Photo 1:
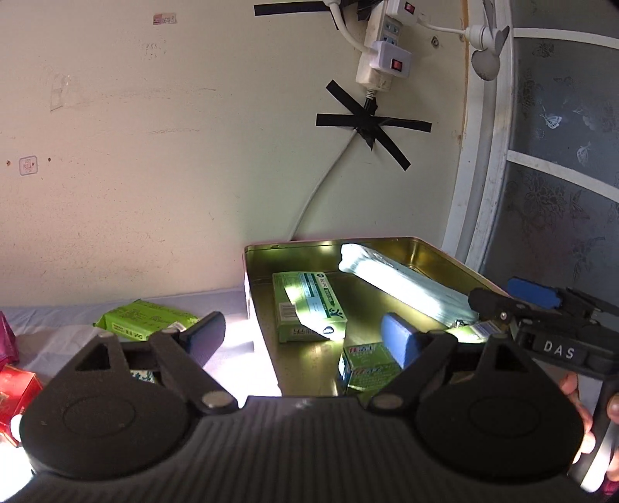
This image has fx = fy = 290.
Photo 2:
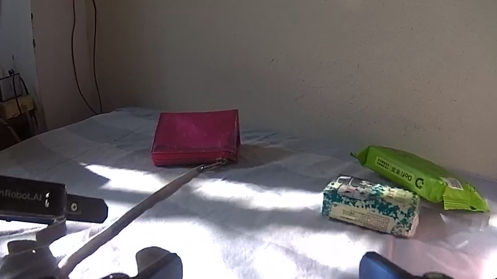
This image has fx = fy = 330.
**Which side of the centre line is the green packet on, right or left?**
Right

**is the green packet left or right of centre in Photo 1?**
Left

